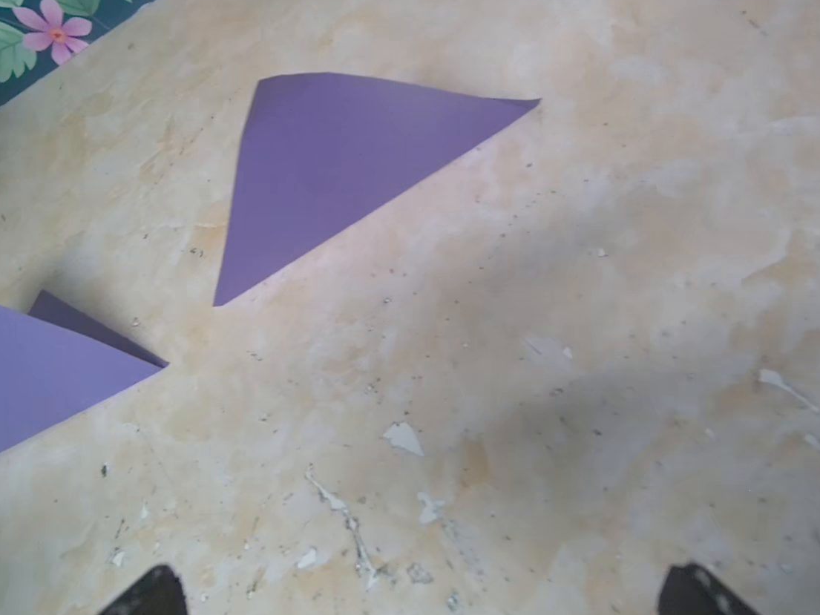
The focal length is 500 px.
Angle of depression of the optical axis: 60 degrees
